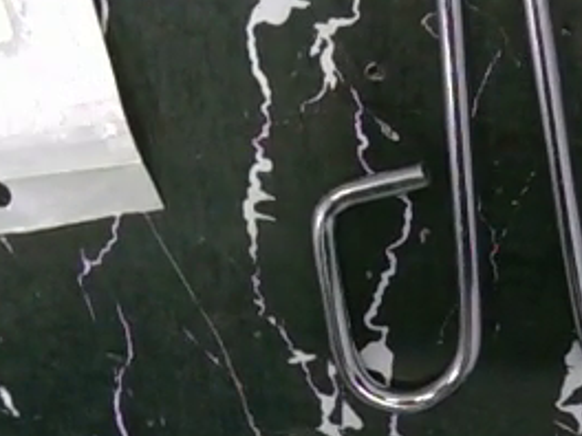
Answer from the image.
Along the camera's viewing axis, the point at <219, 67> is 18cm out.
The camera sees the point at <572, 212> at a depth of 16cm.
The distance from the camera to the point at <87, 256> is 20cm.
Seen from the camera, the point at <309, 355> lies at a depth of 19cm.
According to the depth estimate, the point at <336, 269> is 18cm from the camera.
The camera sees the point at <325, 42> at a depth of 17cm.
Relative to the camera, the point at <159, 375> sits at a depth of 20cm.
